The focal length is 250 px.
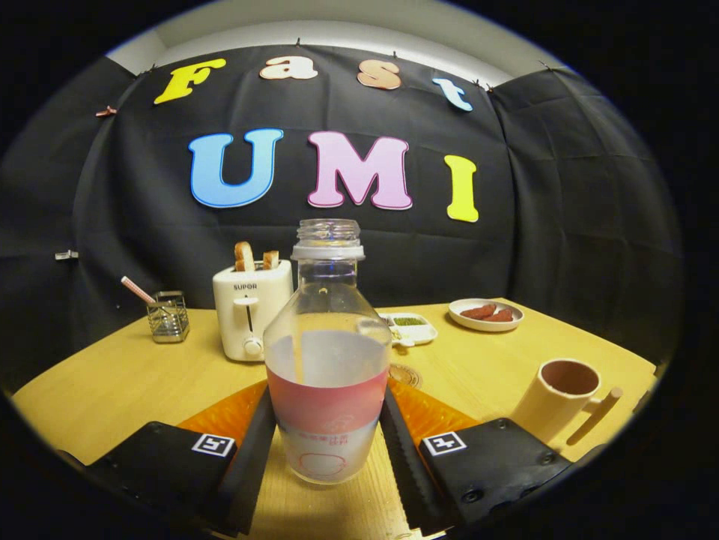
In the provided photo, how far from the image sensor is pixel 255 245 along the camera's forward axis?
0.669 m

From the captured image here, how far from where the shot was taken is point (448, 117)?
0.830 metres

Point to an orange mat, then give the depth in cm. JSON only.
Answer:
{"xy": [431, 412], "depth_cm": 9.5}

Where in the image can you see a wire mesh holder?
[168, 316]

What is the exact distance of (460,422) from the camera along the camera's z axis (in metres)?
0.083

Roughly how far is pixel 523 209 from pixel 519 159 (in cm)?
30.9

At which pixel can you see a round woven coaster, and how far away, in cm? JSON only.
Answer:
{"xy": [407, 374], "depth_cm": 32.9}

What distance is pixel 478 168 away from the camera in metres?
0.895

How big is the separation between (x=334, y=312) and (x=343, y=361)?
2.4 centimetres

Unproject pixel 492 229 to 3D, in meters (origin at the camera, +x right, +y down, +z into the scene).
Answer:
(0.581, -0.206, 0.945)

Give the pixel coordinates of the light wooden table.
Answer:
[131, 382]

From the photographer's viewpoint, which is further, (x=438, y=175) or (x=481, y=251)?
(x=481, y=251)

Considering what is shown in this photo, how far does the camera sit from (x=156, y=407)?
0.177 metres

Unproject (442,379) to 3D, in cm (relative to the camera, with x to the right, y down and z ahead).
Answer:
(12.7, 18.1, 31.5)

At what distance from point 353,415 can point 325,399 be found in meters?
0.019

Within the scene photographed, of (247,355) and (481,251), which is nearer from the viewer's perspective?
(247,355)

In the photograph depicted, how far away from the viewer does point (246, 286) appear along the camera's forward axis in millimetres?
325

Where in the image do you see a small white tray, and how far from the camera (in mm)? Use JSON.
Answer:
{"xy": [412, 328], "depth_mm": 505}

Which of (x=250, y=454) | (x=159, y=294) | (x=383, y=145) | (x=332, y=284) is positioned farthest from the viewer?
(x=383, y=145)

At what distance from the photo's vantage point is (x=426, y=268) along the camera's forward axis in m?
0.854

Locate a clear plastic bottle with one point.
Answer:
(326, 352)

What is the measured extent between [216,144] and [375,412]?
0.856m

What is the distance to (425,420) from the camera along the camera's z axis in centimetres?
8.9
